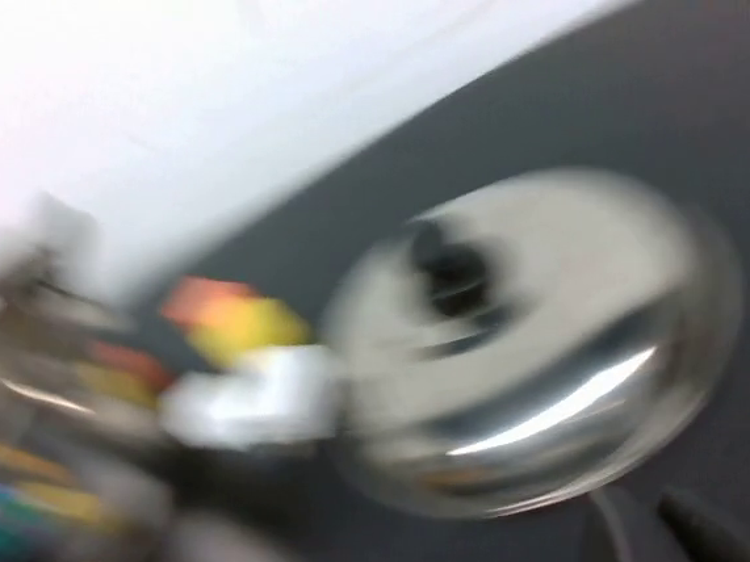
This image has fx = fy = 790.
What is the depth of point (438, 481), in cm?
36.2
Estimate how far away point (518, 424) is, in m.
0.353
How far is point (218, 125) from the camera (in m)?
0.680
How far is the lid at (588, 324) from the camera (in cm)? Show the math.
True size ≈ 18.8 cm
Endpoints: (351, 390), (738, 284)
Size in the image = √((738 − 351)² + (390 − 284)²) = 401 px
Depth = focal length × true size ÷ size in the image = 790 × 18.8 ÷ 401 = 37.0 cm
